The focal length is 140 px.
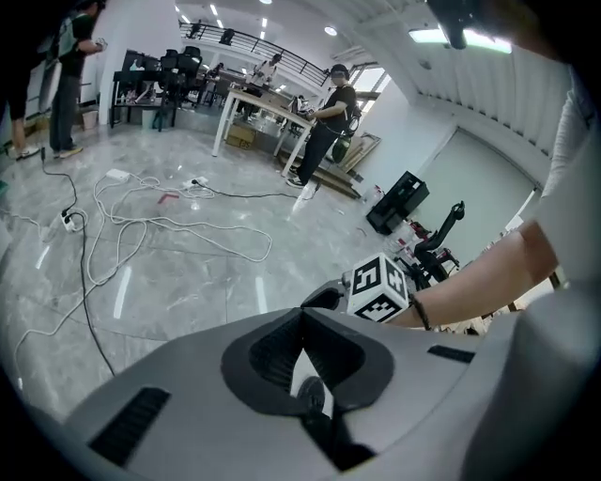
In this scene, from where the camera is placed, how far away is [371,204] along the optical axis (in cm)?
238.9

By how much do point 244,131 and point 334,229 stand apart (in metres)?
1.940

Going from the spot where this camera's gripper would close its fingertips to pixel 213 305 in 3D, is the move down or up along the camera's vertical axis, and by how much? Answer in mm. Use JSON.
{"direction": "down", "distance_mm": 234}

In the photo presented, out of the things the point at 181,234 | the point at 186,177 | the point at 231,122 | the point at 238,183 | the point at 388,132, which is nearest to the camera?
the point at 181,234

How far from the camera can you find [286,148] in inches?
93.02

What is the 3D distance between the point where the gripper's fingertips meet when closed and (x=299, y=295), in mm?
706

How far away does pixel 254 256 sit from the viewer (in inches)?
31.42

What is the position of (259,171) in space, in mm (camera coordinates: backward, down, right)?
(-1616, -821, -494)

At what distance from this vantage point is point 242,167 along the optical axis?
4.860ft

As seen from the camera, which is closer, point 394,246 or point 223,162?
point 223,162

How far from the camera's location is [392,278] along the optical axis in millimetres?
171

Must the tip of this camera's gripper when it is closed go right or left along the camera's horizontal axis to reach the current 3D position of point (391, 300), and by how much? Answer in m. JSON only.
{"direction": "right", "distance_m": 0.109}

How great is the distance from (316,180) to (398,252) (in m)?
1.811

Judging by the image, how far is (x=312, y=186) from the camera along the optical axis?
212.4 cm

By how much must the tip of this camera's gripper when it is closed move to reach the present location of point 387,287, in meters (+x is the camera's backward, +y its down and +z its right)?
(-0.041, 0.007, 0.098)

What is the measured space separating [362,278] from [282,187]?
5.153 ft

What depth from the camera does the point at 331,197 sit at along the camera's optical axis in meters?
2.224

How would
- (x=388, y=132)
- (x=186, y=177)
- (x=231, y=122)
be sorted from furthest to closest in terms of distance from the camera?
(x=388, y=132), (x=231, y=122), (x=186, y=177)

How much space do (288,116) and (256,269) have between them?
5.203 feet

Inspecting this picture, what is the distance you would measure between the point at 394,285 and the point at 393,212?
2.377 m

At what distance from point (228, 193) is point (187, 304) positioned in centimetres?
87.4

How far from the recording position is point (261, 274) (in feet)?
2.417

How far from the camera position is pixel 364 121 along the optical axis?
10.092 ft

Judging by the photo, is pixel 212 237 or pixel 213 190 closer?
pixel 212 237

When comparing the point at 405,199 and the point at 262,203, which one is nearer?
the point at 262,203

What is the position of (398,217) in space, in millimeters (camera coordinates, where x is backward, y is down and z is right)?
(-2126, -353, 1687)

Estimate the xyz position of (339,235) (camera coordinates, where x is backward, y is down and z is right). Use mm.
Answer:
(-1489, -30, 425)
